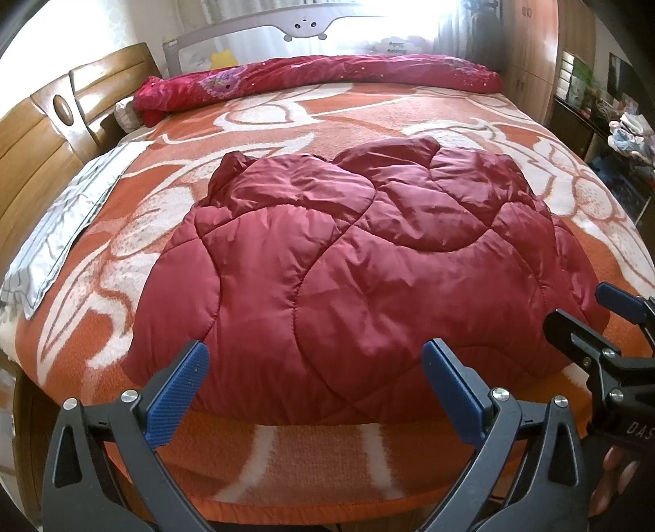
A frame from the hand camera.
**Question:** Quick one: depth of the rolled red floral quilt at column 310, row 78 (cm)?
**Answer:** about 82.8 centimetres

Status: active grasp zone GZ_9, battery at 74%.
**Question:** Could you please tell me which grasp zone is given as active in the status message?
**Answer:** Grasp zone GZ_9.

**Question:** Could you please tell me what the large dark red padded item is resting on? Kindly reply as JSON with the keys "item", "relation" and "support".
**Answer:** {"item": "dark red padded item", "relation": "on", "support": "bed"}

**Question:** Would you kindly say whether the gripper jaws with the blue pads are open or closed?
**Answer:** The gripper jaws are open.

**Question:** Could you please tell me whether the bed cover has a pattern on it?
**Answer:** Yes, the bed cover has an orange and cream pattern.

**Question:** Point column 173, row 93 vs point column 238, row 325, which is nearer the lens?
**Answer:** point column 238, row 325

